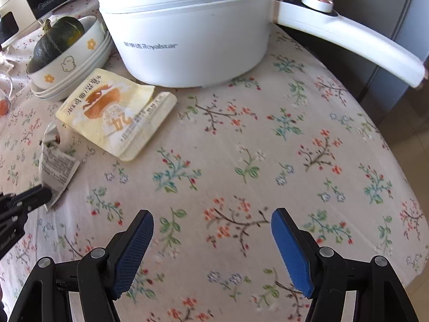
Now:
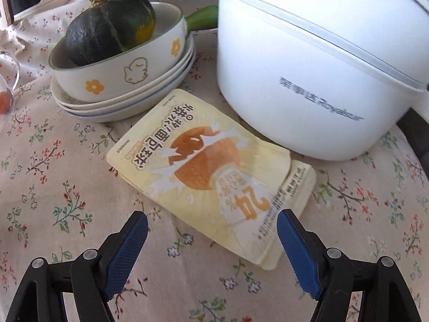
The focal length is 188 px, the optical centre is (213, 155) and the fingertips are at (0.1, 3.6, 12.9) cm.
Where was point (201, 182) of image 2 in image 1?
[95, 114]
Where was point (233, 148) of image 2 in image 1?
[118, 92]
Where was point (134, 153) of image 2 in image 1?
[67, 108]
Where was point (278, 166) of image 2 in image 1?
[145, 97]
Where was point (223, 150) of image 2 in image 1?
[111, 95]
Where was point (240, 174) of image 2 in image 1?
[118, 106]
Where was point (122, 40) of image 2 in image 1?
[61, 49]
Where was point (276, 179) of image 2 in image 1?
[140, 104]
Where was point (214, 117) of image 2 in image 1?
[111, 78]
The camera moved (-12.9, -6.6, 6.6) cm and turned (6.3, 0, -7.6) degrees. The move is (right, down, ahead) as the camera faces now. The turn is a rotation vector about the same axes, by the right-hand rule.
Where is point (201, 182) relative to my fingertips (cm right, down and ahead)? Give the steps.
Same point in image 1: (95, 114)
Lens distortion: too large to triangulate
Depth by eye ≈ 13.4 cm
Right of the camera = (x − centre x) × depth ÷ focal length = (201 − 213) × 13.4 ÷ 188 = -0.9 cm
Down from the camera = (y − centre y) × depth ÷ focal length = (182 − 155) × 13.4 ÷ 188 = 1.9 cm
Offset = (right, down, depth) − fingertips = (-0.9, 1.9, 13.4) − (0.1, 3.6, 12.9) = (-1.0, -1.7, 0.5) cm
Between the fingers? maybe
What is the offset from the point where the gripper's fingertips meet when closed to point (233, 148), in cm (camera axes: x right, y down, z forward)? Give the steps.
Same point in image 1: (118, 92)
Lens distortion: too large to triangulate
Depth by eye ≈ 15.1 cm
Right of the camera = (x − centre x) × depth ÷ focal length = (233 − 213) × 15.1 ÷ 188 = 1.6 cm
Down from the camera = (y − centre y) × depth ÷ focal length = (148 − 155) × 15.1 ÷ 188 = -0.6 cm
Offset = (right, down, depth) − fingertips = (1.6, -0.6, 15.1) − (0.1, 3.6, 12.9) = (1.5, -4.2, 2.2) cm
Between the fingers? no
